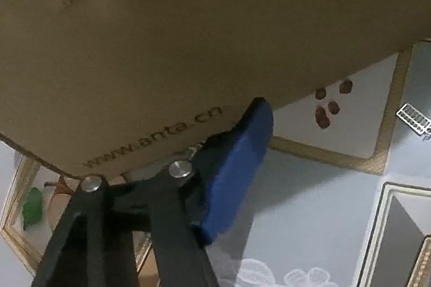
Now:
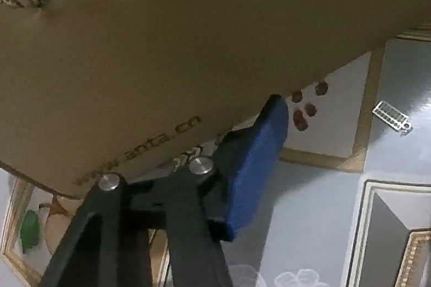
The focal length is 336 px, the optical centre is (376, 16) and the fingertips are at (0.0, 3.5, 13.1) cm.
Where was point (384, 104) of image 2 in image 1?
[408, 107]
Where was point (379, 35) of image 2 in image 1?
[407, 38]
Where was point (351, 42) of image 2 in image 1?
[378, 43]
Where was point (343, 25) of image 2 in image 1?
[376, 24]
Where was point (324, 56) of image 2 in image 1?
[350, 55]
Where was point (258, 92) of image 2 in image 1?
[280, 88]
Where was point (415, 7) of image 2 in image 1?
out of view
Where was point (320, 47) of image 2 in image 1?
[350, 46]
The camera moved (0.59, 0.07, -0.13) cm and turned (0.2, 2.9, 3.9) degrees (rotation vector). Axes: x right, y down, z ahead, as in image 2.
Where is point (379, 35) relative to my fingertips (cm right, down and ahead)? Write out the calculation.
In image 1: (407, 38)
Lens distortion: small
Corrected for the turn = (407, 38) rotated by (-0.2, -2.9, -3.9) degrees = (391, 38)
Disparity in x = 391 - 379 = 12 px
Pixels from centre = 391 - 376 = 15 px
Depth = (focal length * move right - pixels from centre * move ahead) / disparity = (336 * 0.59 - 15 * (-0.13)) / 12 = (198.24 - (-1.95)) / 12 = 200.19 / 12 = 16.7 cm
Right of the camera = (x - centre x) * depth / focal length = (379 - 376) * 16.7 / 336 = 0.1 cm
Down from the camera = (y - centre y) * depth / focal length = (35 - 16) * 16.7 / 336 = 0.9 cm
From the fingertips = (right, down, depth) - fingertips = (0.1, 0.9, 16.7) - (0.0, 3.5, 13.1) = (0.1, -2.6, 3.6) cm
Is that point where the fingertips would close? no
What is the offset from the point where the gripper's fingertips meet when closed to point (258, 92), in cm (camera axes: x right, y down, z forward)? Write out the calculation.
In image 1: (280, 88)
Lens distortion: too large to triangulate
Depth ≈ 12.9 cm
Right of the camera ≈ -4.8 cm
Down from the camera ≈ 3.1 cm
From the fingertips = (right, down, depth) - fingertips = (-4.8, 3.1, 12.9) - (0.0, 3.5, 13.1) = (-4.8, -0.4, -0.2) cm
Is that point where the fingertips would close? maybe
